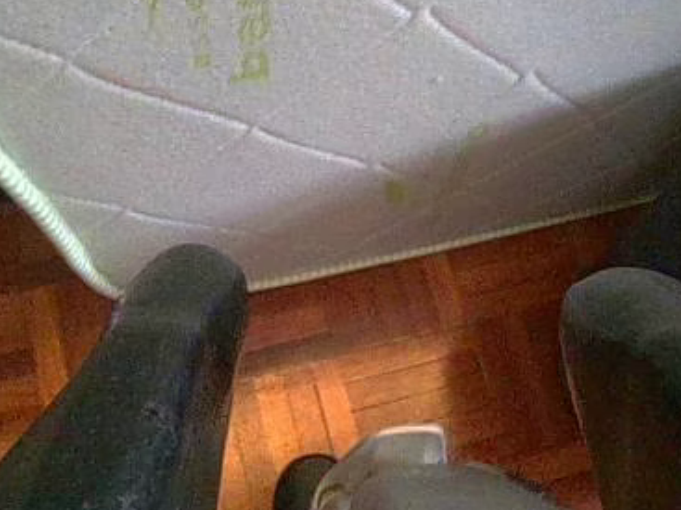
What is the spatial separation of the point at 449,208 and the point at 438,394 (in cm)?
17.0

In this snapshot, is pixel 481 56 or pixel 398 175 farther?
pixel 398 175

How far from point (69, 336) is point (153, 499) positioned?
61.5 centimetres

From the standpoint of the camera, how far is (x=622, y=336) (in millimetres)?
86

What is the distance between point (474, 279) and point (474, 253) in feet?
0.08

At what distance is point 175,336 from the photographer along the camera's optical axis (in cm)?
7.6

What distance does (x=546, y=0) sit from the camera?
325 mm

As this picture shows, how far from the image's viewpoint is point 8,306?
0.64 m

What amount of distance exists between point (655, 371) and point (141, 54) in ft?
0.82

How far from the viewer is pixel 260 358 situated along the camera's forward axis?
2.127ft

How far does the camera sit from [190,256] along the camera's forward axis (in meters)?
0.10

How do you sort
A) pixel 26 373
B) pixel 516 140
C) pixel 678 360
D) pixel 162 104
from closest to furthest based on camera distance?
pixel 678 360
pixel 162 104
pixel 516 140
pixel 26 373

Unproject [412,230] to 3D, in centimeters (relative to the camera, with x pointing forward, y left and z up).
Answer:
(61.6, -5.9, 2.0)

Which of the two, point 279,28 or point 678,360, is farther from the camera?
point 279,28

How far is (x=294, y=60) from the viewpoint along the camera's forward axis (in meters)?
0.32

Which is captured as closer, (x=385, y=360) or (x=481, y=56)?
(x=481, y=56)

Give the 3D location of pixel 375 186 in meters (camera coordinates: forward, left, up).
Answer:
(0.480, -0.022, 0.044)

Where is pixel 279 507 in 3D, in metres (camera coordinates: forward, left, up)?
(0.598, 0.048, -0.200)

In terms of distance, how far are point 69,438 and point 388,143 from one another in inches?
14.72

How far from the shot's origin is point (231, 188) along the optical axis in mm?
423

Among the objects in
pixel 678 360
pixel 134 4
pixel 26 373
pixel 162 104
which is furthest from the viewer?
pixel 26 373

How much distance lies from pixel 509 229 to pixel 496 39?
14.07 inches

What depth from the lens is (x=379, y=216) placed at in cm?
54.8
